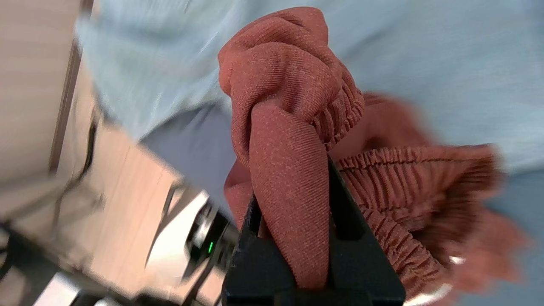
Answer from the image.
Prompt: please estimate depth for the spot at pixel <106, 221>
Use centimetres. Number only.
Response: 161.4

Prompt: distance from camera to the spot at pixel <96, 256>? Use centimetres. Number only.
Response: 171.0

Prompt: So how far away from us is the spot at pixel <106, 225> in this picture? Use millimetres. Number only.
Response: 1619

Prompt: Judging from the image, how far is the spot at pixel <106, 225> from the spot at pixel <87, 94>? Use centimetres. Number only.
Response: 76.3

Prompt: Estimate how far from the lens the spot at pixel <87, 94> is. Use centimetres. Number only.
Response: 145.7

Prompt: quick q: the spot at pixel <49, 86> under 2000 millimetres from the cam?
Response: Yes.

